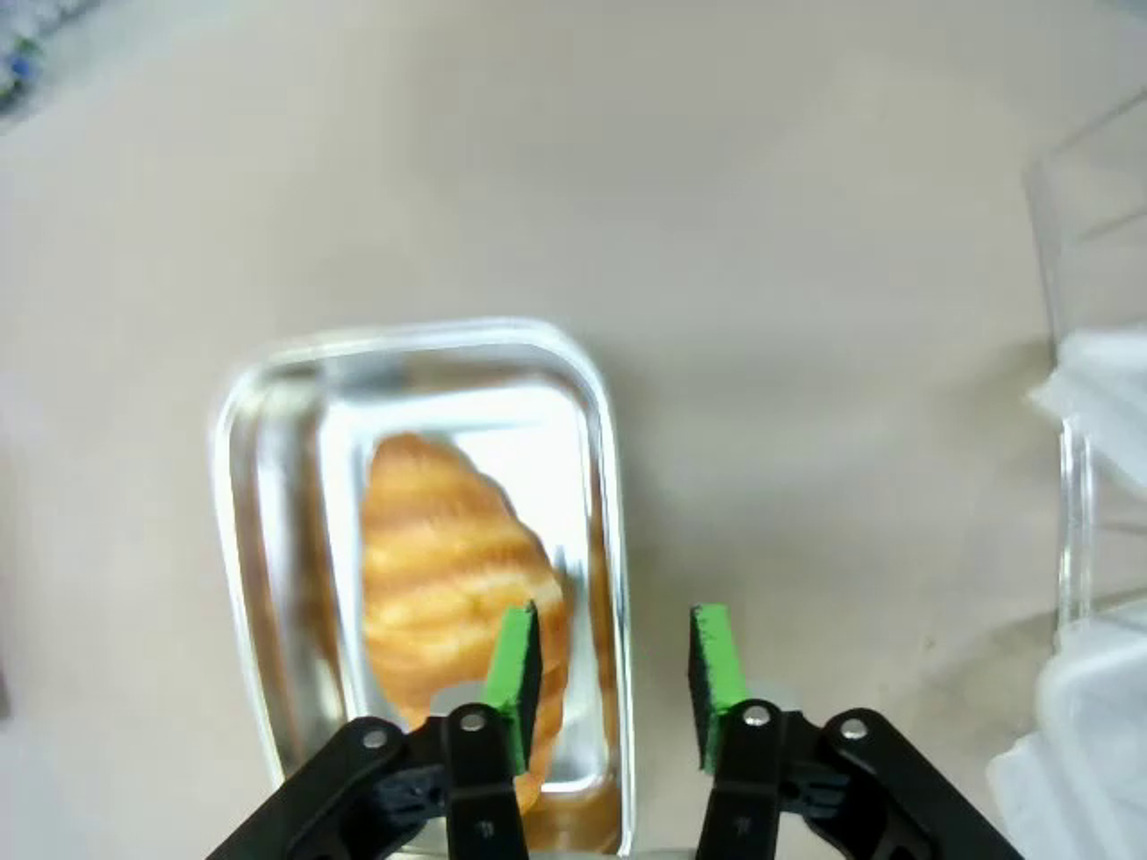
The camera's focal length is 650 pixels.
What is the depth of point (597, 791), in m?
0.233
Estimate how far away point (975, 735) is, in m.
0.218
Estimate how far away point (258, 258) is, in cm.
24.1
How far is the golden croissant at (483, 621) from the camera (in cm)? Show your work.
Actual size ≈ 6.8 cm
Opposite edges: (364, 625), (566, 619)
Size in the image = √((566 - 364)² + (625 - 619)²) = 202 px
Depth = focal length · actual size / size in the image = 650 · 6.8 / 202 = 21.9 cm
